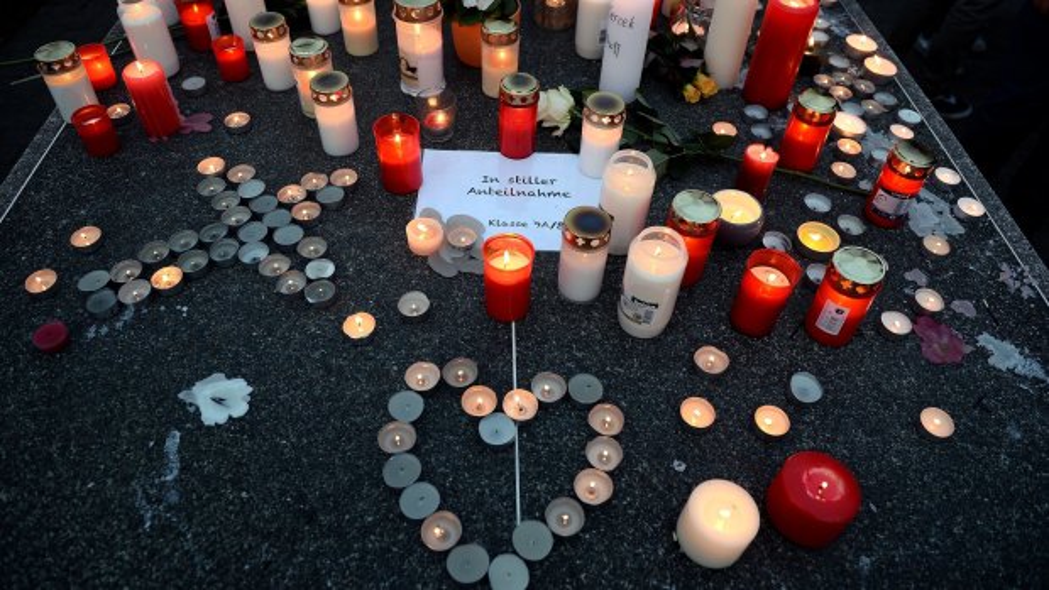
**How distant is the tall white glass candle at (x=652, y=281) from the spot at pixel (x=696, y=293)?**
about 5.5 inches

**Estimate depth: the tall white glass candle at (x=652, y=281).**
about 34.8 inches

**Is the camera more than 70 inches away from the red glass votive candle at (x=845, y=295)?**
no

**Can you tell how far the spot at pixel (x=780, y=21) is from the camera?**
about 45.6 inches

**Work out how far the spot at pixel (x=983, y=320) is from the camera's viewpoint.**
about 39.1 inches

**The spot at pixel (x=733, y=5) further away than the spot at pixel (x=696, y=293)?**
yes

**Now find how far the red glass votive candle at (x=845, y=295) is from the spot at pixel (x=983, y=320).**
about 8.8 inches

